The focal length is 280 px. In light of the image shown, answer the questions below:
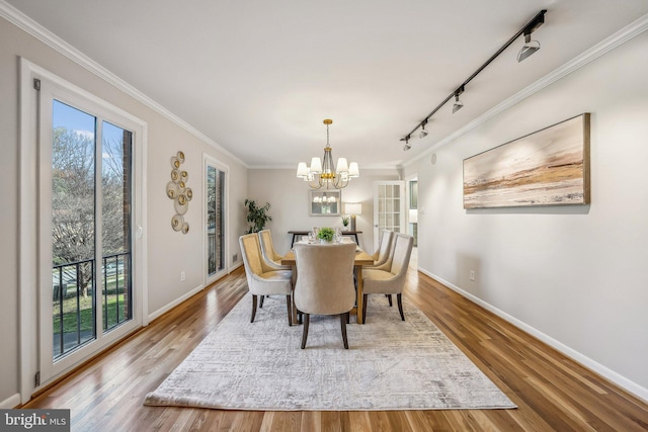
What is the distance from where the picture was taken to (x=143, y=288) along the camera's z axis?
2969 mm

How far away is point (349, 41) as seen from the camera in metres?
2.01

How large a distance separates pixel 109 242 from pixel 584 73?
4291mm

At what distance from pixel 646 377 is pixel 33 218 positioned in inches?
163

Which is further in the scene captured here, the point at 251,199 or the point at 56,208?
the point at 251,199

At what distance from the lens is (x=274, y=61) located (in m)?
2.25

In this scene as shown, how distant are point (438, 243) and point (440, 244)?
0.27ft

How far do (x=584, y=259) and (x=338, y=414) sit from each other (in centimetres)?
224

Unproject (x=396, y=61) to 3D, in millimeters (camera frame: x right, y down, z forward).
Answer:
(588, -1257, 2264)

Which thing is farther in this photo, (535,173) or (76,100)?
(535,173)

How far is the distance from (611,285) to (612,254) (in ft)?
0.75

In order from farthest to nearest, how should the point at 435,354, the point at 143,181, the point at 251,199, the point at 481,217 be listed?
the point at 251,199 > the point at 481,217 > the point at 143,181 > the point at 435,354

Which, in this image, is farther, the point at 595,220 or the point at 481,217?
the point at 481,217

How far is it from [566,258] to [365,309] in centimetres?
185

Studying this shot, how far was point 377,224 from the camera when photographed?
6836 mm

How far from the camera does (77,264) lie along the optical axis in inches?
87.8

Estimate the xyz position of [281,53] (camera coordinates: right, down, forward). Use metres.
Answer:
(-0.32, -1.25, 2.14)

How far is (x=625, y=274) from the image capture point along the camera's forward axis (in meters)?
1.94

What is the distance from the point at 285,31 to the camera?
1.90 meters

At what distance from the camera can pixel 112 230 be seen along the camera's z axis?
2615mm

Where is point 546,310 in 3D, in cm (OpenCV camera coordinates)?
(205, 87, 257)

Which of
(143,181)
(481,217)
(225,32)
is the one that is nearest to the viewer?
(225,32)

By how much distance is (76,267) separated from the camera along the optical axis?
2227 mm
